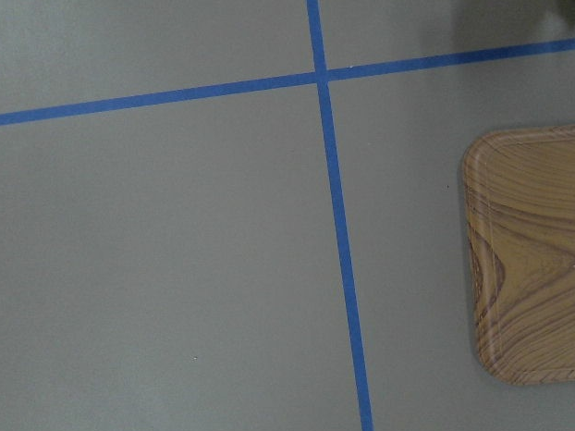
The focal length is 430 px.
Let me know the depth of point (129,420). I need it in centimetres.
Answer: 38.7
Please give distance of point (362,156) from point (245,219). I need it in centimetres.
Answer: 12.0
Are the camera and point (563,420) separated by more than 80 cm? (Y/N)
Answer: N
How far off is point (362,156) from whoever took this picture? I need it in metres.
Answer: 0.385
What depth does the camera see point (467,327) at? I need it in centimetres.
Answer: 38.2
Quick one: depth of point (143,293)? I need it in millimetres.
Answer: 388
